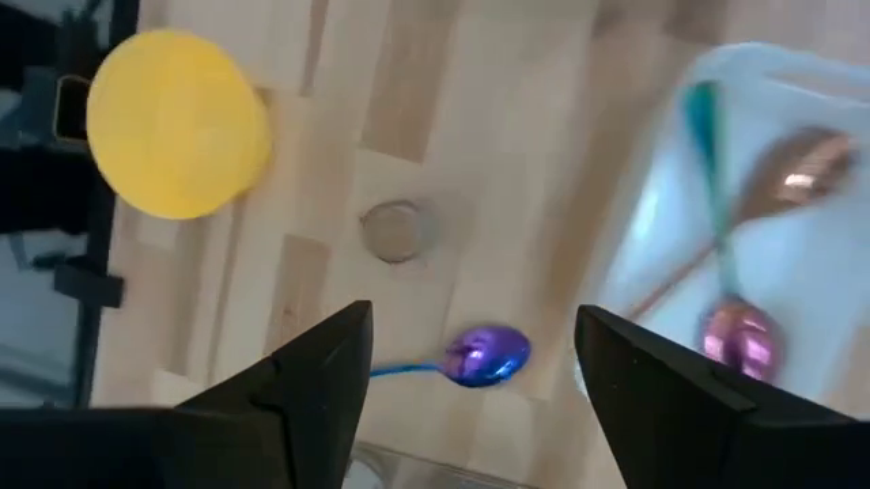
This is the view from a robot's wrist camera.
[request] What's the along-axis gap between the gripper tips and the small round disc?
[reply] 6.2 in from the fingertips.
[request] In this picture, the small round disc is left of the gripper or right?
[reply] Left, as far as I can tell.
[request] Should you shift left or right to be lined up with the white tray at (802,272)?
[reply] Should be right.
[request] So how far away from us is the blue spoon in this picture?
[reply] It's roughly 12.4 in from the lens.
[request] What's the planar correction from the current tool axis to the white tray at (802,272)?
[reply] You'd move 9.0 in right and 2.4 in down.
